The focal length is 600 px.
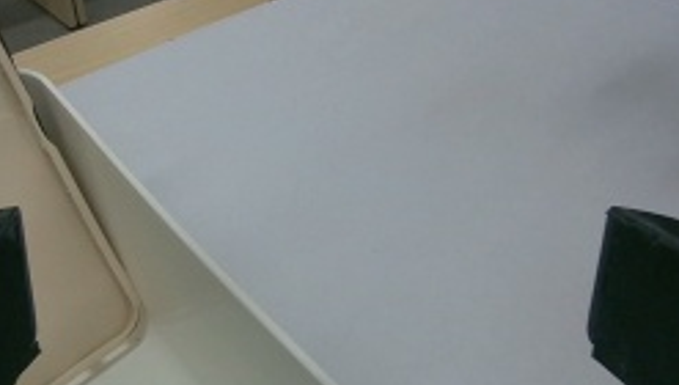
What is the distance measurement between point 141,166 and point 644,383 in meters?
0.31

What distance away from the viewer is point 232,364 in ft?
0.66

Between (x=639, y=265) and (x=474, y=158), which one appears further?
(x=474, y=158)

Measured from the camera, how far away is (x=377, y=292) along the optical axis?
0.30 metres

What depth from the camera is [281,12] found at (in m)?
0.50

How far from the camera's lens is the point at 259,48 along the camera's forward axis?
18.07 inches

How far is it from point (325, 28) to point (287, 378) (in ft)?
1.21

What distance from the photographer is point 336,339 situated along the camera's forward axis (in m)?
0.28

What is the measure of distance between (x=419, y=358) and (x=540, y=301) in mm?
74

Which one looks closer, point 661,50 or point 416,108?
point 416,108

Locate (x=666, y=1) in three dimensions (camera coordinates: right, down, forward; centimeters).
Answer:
(28.8, -17.1, 56.9)

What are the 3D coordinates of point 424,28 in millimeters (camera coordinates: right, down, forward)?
(68, -135, 504)

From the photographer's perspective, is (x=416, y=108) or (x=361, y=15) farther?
(x=361, y=15)

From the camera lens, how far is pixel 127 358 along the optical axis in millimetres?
254

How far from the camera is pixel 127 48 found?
1.580 ft

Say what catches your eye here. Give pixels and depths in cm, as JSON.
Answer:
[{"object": "long white bin", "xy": [232, 312], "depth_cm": 18.0}]

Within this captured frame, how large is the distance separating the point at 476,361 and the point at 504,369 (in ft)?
0.04

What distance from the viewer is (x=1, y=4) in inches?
71.14
